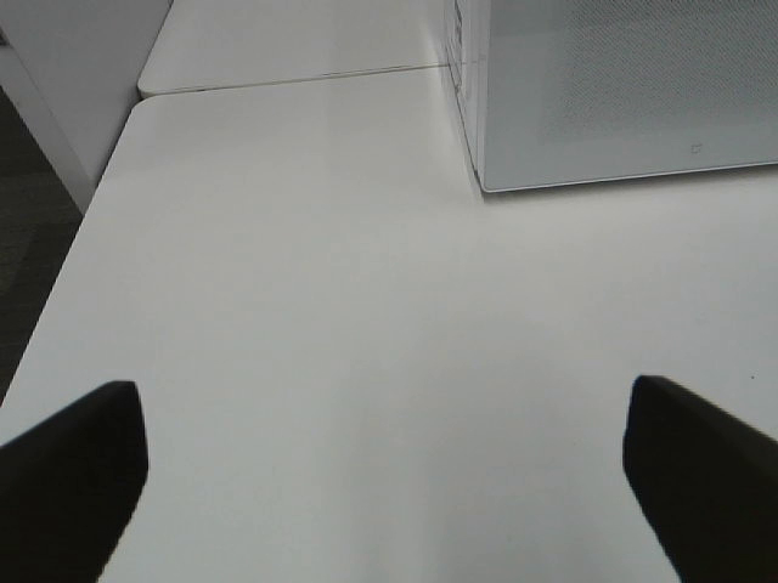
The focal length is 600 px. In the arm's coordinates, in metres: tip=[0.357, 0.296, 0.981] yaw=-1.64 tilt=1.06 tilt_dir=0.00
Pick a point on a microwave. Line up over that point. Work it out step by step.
Microwave: pixel (620, 91)
Spot straight below the gripper: below the picture
Gap right in the picture ≈ 0.158 m
Gap up in the picture ≈ 0.331 m
Picture right, in the arm's axes = (cos(yaw), sin(yaw)) = (cos(-1.64), sin(-1.64)) = (-0.069, -0.998)
Picture up, in the arm's axes = (-sin(yaw), cos(yaw)) = (0.998, -0.069)
Move = gap right × picture right + gap up × picture up = 0.158 × (-0.069, -0.998) + 0.331 × (0.998, -0.069) = (0.319, -0.181) m
Target = tip + move = (0.357, 0.296) + (0.319, -0.181) = (0.676, 0.115) m
Distance to move = √(0.319² + (-0.181)²) = 0.367 m
Lined up already (within 0.02 m)? 0.367 ≥ 0.02, so no
